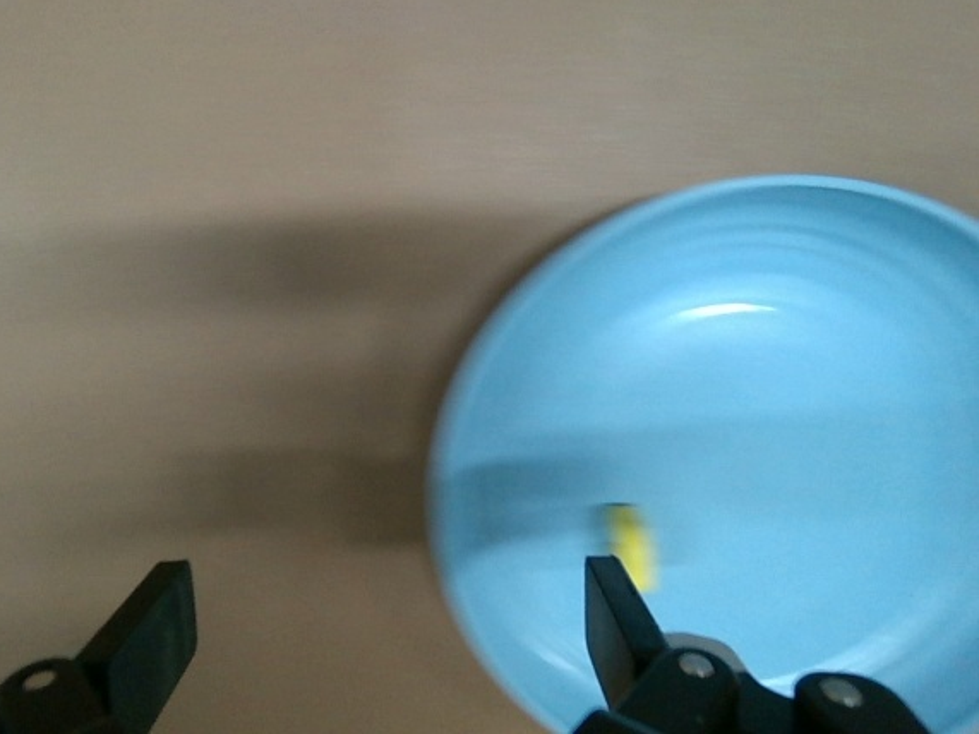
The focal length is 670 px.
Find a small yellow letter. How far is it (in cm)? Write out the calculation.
Pixel: (631, 546)
Endpoints: (613, 504), (651, 591)
Size in pixels = sqrt((651 - 613)**2 + (591 - 504)**2) = 95 px
Actual size ~ 3.3 cm
Distance = focal length * actual size / size in pixels = 670 * 3.3 / 95 = 23.3 cm
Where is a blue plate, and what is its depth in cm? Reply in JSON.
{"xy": [739, 340], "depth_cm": 20.6}
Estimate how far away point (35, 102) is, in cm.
21.5
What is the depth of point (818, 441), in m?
0.210
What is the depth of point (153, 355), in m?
0.228
